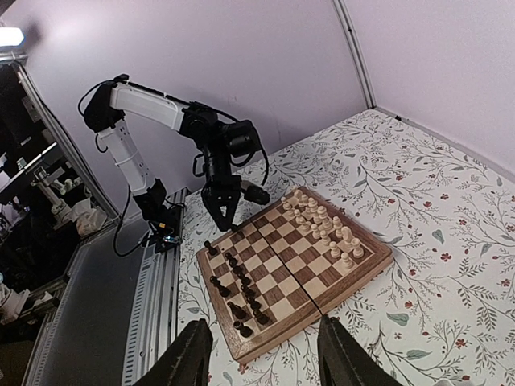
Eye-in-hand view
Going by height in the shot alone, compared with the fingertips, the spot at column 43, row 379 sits lower.
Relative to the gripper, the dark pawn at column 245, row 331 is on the left.
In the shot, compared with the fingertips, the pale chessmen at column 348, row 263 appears higher.
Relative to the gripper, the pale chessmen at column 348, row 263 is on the right.
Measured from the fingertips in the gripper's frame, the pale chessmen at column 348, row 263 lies 5 inches right, 7 inches down and 10 inches forward.
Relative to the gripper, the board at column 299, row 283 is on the right.
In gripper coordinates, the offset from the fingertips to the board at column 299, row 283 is 3 inches right, 9 inches down and 10 inches forward.
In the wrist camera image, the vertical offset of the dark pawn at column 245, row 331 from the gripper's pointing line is 10 inches down.
